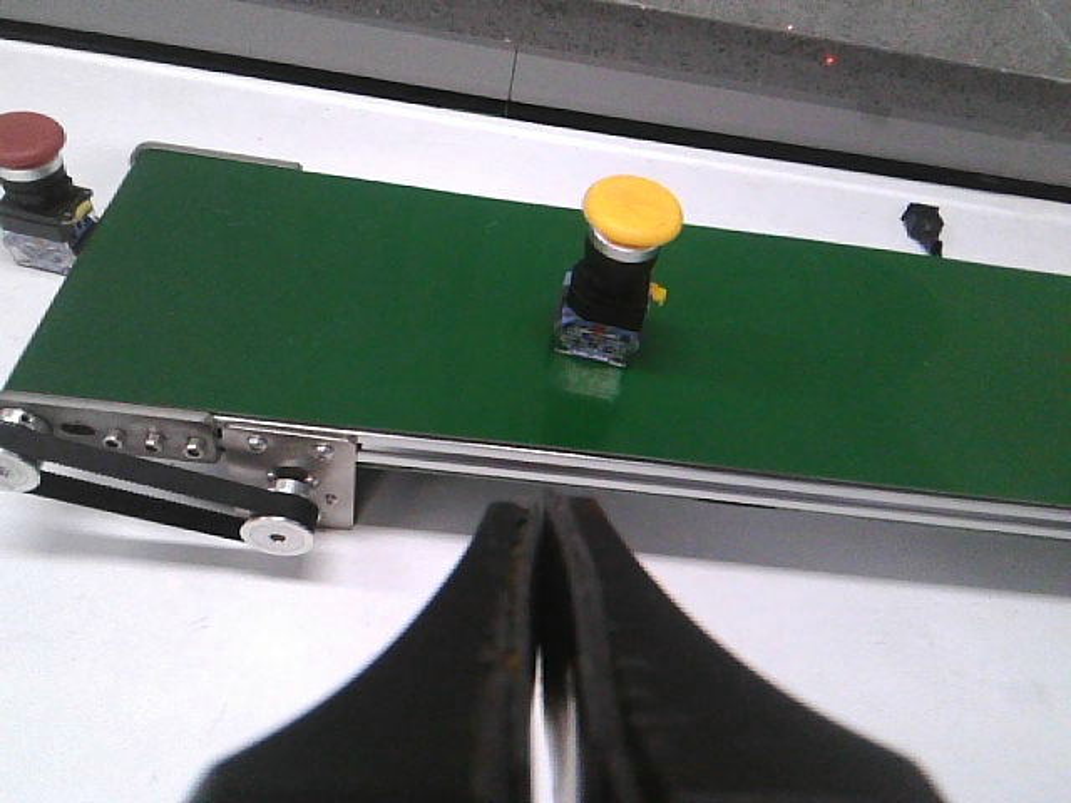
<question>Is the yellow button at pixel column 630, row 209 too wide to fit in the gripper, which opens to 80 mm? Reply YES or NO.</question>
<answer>NO</answer>
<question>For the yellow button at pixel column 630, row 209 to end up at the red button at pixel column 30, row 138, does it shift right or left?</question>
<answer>left</answer>
